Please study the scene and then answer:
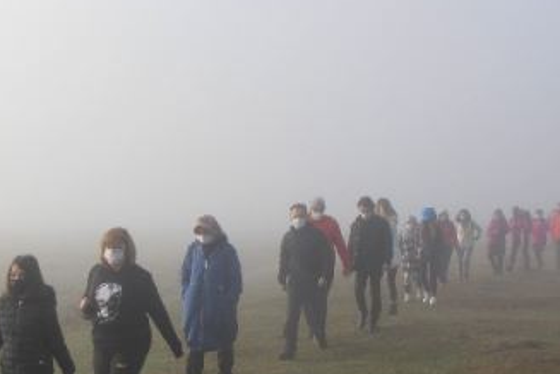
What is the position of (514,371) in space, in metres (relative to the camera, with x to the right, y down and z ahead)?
(3.58, 2.84, 14.32)

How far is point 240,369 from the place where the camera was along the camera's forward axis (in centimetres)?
1562

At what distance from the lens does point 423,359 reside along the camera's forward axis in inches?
637

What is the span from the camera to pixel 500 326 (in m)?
20.4

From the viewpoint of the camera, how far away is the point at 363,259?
18204 millimetres

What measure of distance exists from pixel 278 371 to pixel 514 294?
1519 cm

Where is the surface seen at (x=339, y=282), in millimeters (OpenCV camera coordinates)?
(2529, 4080, 39510)

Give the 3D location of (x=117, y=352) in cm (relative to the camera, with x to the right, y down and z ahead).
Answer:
(-169, 172, 942)

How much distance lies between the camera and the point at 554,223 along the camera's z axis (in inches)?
1551

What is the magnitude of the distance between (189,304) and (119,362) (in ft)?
8.61

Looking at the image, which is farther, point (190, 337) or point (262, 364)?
point (262, 364)

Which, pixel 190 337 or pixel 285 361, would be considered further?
pixel 285 361

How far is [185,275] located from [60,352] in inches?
179

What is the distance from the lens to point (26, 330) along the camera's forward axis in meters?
8.08

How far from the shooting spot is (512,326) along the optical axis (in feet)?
67.3

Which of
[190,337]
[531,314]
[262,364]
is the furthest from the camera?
[531,314]

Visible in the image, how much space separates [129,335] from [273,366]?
6804 millimetres

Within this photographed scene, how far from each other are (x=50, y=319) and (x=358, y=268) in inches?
421

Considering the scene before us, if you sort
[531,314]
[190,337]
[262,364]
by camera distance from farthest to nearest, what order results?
[531,314] > [262,364] > [190,337]

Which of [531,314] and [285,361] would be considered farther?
[531,314]

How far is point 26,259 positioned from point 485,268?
40.6 metres

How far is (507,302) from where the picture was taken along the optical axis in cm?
2596

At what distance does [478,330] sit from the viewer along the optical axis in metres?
19.7
